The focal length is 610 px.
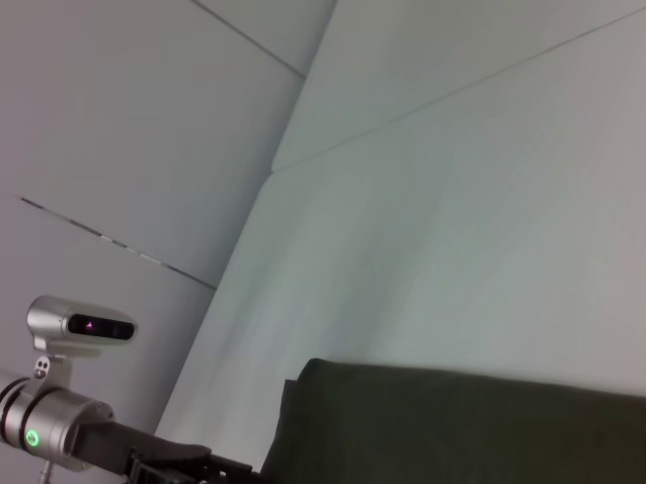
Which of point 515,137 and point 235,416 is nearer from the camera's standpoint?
point 515,137

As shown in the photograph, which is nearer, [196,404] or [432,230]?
[432,230]

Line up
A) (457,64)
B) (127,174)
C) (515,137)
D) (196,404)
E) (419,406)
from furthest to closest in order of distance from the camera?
(127,174), (196,404), (457,64), (515,137), (419,406)

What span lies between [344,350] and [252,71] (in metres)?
0.673

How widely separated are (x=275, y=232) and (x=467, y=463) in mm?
562

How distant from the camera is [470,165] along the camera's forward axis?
54.2 cm

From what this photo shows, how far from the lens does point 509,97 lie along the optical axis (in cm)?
54.0

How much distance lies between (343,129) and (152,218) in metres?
0.371

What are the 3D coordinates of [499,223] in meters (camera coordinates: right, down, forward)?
(0.136, -0.014, 0.473)

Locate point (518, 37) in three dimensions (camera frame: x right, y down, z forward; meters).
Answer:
(0.182, -0.189, 0.573)

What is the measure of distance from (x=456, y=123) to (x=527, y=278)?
0.225m

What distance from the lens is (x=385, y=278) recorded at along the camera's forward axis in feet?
1.881

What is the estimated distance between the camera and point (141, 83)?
3.293 feet

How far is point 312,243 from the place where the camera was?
2.479ft

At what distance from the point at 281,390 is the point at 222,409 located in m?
0.143

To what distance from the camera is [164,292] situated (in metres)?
1.021

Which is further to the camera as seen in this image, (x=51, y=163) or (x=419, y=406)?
(x=51, y=163)

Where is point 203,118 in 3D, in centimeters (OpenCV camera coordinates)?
(-20.4, -21.0, 105.2)

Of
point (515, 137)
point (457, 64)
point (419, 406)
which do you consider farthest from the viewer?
point (457, 64)

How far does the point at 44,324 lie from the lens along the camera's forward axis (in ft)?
1.724

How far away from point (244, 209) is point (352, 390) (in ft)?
2.105

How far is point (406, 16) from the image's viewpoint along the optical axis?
0.836m

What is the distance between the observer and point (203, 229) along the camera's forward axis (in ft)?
3.451
